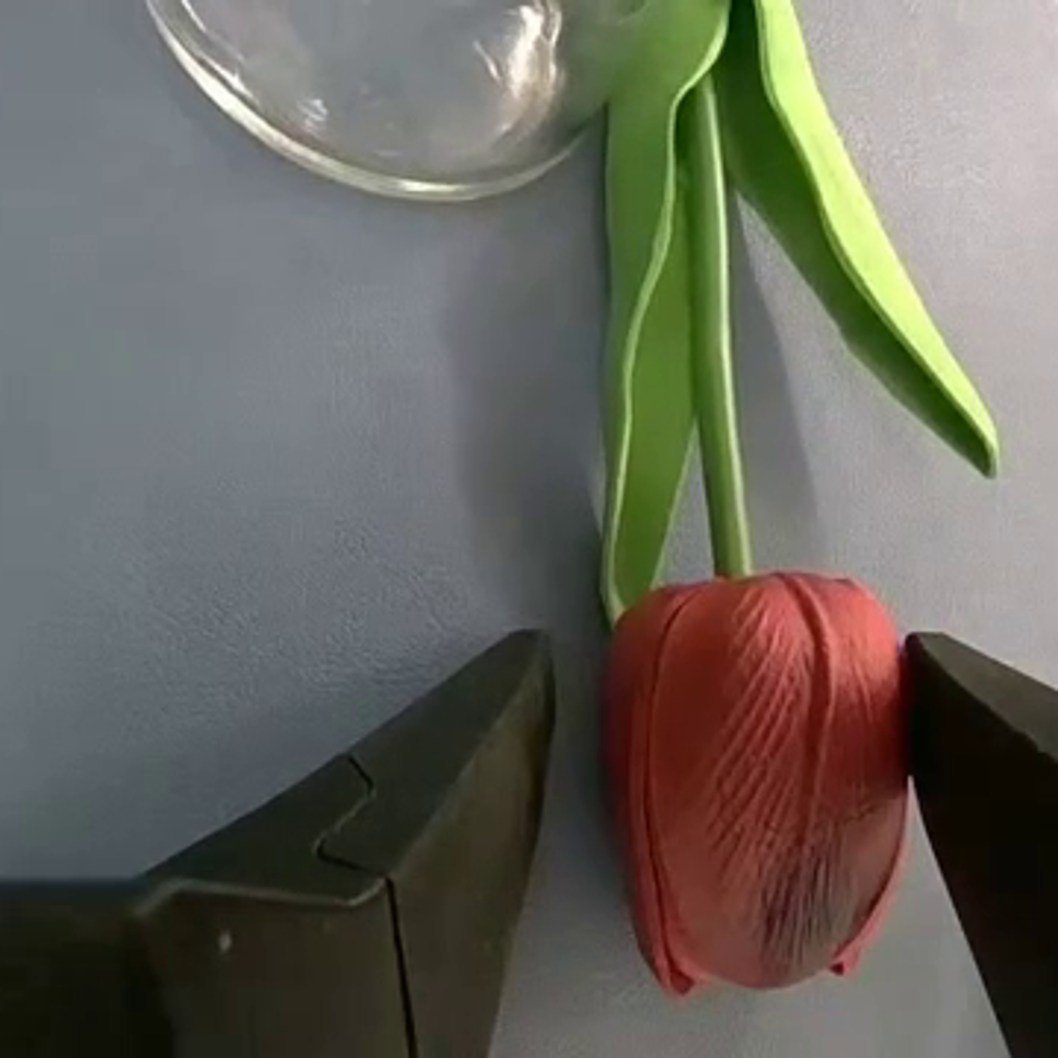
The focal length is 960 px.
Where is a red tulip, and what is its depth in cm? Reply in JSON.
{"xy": [750, 771], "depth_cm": 9.2}
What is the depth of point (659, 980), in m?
0.10
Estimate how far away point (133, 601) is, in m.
0.09
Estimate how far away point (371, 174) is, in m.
0.12
